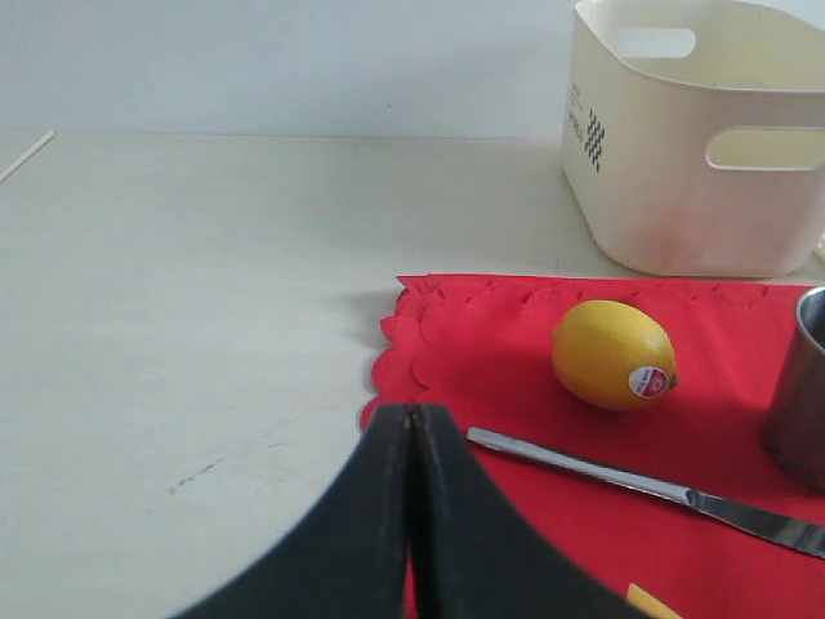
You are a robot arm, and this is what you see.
Question: Could you estimate how far the cloth at (477, 348) is from the camera? In mm, please.
Answer: 397 mm

Question: to reach the knife at (645, 484) the gripper should move how much each direction in its frame
In mm, please.
Answer: right by 111 mm, down by 128 mm, forward by 153 mm

Question: Which way is the cloth at (477, 348), left or right of the gripper jaws?
Answer: right

